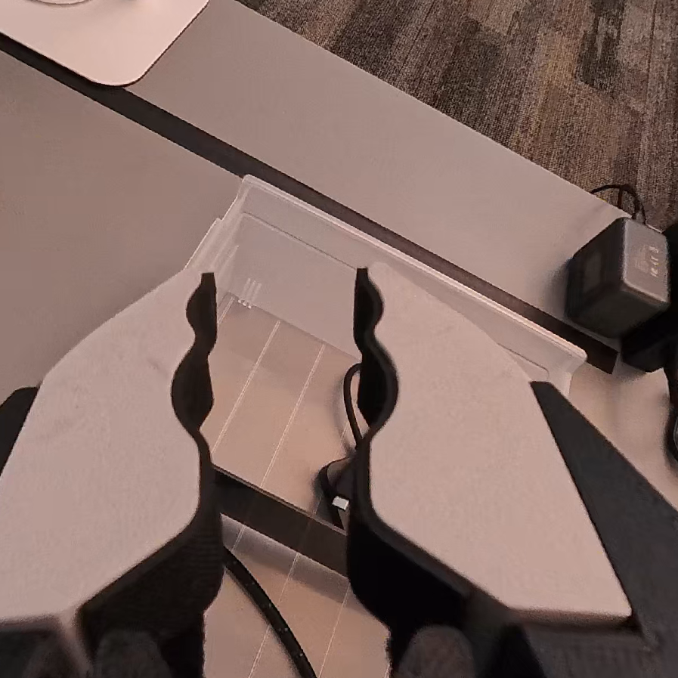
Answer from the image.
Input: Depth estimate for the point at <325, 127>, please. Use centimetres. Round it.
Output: 50
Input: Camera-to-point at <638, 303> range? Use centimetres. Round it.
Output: 46
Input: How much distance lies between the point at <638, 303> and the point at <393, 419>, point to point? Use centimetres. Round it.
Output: 42
